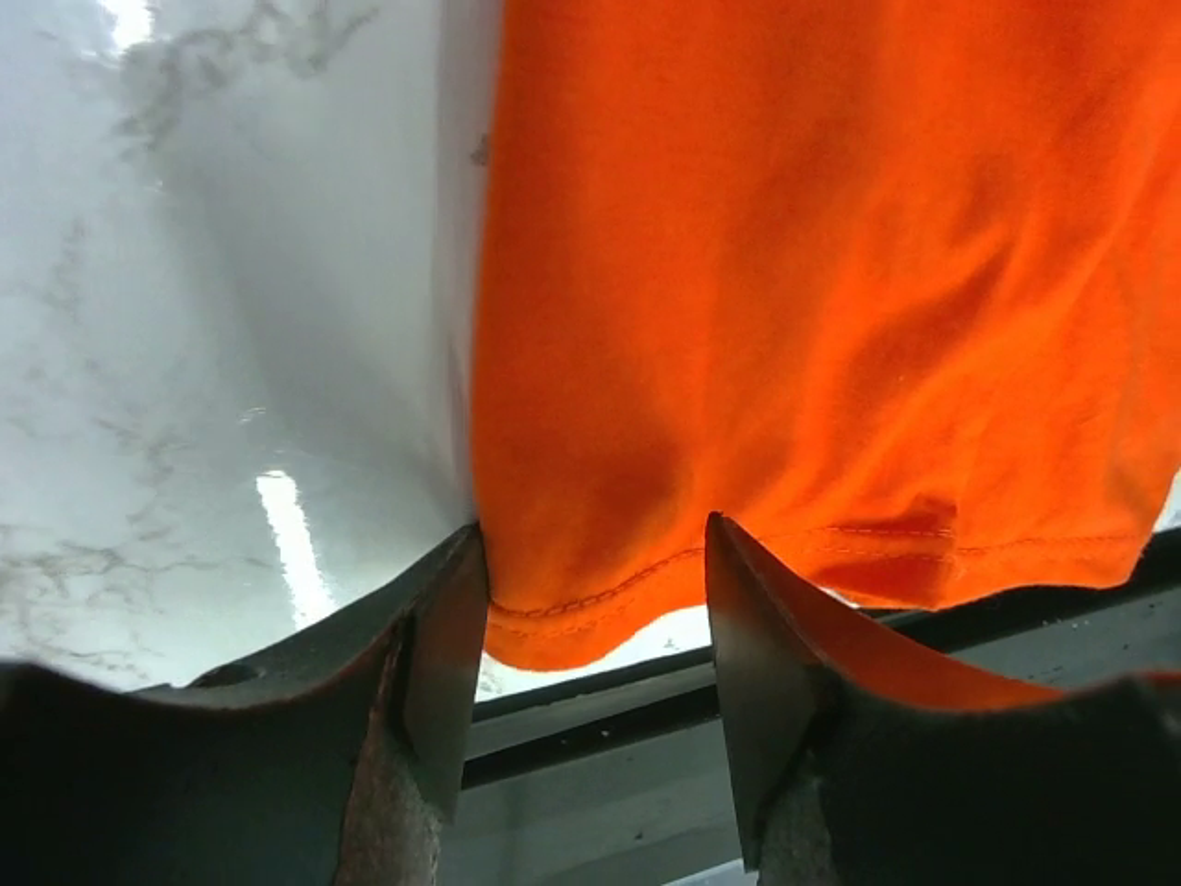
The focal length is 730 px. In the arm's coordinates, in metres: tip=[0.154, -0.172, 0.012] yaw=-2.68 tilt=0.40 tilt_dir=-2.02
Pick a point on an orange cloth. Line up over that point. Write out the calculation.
Orange cloth: pixel (831, 281)
Spot straight below the gripper: (592, 536)
Error right in the picture ≈ 0.046 m
Error up in the picture ≈ 0.050 m
Picture right, in the arm's axes = (cos(yaw), sin(yaw)) = (cos(-2.68), sin(-2.68)) = (-0.895, -0.445)
Picture up, in the arm's axes = (-sin(yaw), cos(yaw)) = (0.445, -0.895)
Move = error right × picture right + error up × picture up = 0.046 × (-0.895, -0.445) + 0.050 × (0.445, -0.895) = (-0.019, -0.065) m
New position = tip + move = (0.154, -0.172) + (-0.019, -0.065) = (0.135, -0.237) m
Distance to move = √((-0.019)² + (-0.065)²) = 0.068 m
Lined up before moving (within 0.02 m)? 0.068 ≥ 0.02, so no
